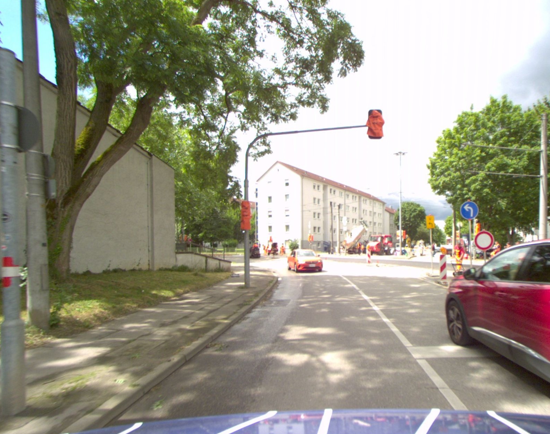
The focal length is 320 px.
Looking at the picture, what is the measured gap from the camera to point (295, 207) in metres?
57.5

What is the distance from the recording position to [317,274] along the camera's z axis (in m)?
18.4

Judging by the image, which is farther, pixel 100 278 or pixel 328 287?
pixel 328 287

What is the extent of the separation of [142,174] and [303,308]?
8.73 m

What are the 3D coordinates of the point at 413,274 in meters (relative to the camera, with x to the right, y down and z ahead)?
(7.81, 3.20, 16.53)

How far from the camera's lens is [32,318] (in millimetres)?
5543

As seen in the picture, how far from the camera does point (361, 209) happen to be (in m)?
77.6

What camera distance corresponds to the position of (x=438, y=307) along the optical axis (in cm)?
790

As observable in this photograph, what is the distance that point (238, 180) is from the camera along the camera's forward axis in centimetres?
1332

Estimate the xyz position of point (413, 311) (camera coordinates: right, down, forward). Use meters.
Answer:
(3.65, 2.46, 7.60)

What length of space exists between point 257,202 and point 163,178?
5059cm

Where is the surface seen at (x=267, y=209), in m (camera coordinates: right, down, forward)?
(-0.87, -1.35, 61.67)

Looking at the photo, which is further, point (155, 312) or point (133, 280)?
point (133, 280)

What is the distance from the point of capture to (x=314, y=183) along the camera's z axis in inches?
2378

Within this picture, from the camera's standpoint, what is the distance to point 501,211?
28.3 meters

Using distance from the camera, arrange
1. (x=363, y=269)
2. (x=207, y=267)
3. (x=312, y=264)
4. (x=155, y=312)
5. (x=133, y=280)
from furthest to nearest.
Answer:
(x=363, y=269) > (x=312, y=264) > (x=207, y=267) > (x=133, y=280) > (x=155, y=312)

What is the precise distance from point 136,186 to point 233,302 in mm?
6712

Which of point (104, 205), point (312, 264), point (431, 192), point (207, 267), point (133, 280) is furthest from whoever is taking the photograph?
point (431, 192)

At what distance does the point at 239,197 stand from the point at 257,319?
22.0 ft

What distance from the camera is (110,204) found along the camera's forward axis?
12.5m

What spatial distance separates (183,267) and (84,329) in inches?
342

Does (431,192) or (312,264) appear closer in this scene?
(312,264)

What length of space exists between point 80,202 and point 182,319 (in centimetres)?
385
